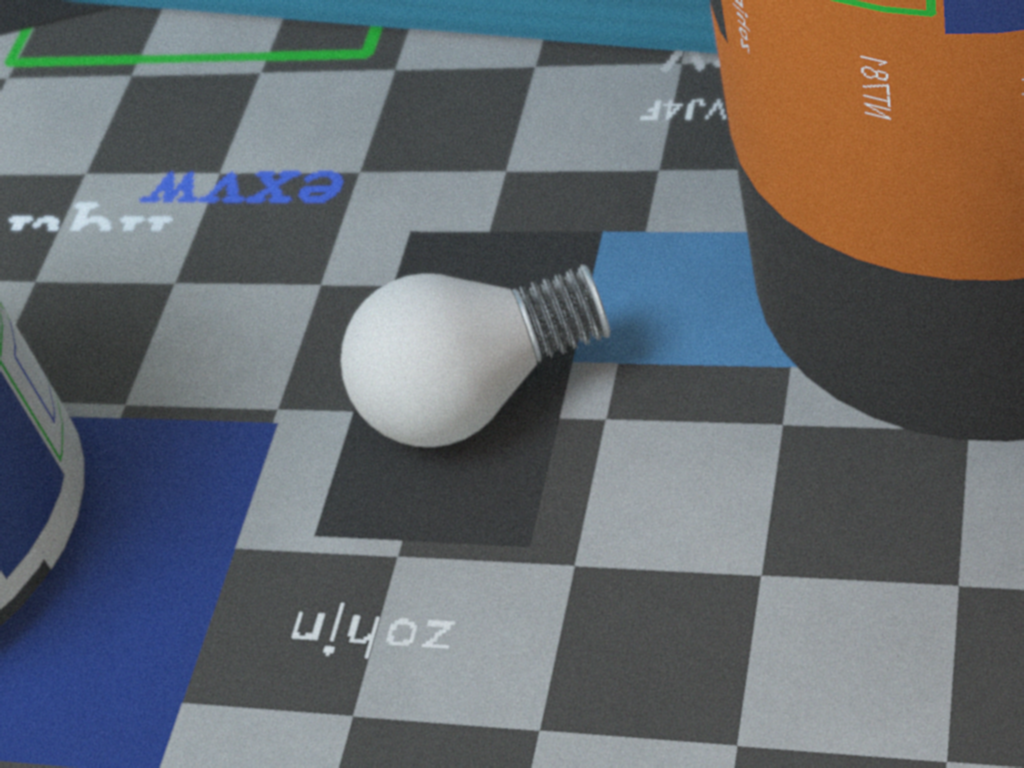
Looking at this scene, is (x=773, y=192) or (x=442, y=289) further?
(x=442, y=289)

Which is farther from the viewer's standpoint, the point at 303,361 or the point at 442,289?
the point at 303,361

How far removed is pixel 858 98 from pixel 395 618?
0.383 ft

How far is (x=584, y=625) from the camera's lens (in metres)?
0.318

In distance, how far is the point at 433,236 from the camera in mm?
384

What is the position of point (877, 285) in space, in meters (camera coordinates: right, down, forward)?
(0.058, -0.016, 0.306)

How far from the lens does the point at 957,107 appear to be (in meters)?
0.270

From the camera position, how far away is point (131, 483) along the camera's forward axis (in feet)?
1.175

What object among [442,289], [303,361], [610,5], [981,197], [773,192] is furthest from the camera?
[610,5]

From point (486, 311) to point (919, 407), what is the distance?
2.94 inches

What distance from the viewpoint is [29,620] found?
1.123ft

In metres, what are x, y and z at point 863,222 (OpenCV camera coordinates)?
(0.054, -0.025, 0.296)

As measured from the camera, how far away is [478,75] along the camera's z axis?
41.3 centimetres

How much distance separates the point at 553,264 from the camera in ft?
1.223

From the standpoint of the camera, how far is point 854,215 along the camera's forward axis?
296 mm

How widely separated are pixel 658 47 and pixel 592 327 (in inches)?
3.48
